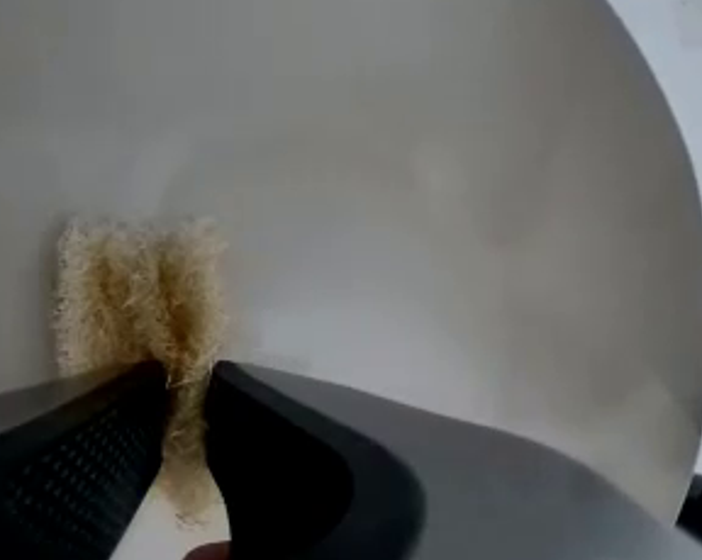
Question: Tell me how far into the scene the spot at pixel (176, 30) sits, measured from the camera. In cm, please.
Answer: About 7.7 centimeters.

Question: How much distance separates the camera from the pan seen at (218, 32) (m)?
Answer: About 0.083 meters.

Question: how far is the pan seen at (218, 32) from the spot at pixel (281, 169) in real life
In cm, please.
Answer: About 4.5 centimeters.

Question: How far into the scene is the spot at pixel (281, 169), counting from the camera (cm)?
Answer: About 10.7 centimeters.

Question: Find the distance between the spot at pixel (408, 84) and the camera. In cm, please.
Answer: About 12.0 centimeters.

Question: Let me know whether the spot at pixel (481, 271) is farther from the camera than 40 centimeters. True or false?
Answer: False.

